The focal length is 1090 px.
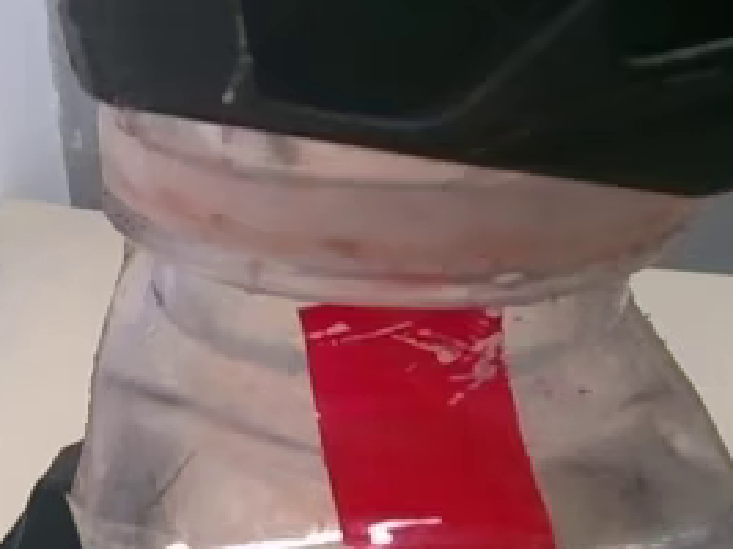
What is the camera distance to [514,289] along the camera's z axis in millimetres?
62

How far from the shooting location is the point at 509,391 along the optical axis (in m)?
0.062

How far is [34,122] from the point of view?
83.6 cm

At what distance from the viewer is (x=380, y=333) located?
0.062 m

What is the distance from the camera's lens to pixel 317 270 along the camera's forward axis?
0.061 metres

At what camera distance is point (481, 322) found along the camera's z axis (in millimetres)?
63

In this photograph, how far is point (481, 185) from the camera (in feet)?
0.191

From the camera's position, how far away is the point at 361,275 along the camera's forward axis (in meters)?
0.061

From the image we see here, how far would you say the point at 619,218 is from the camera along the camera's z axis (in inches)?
2.39
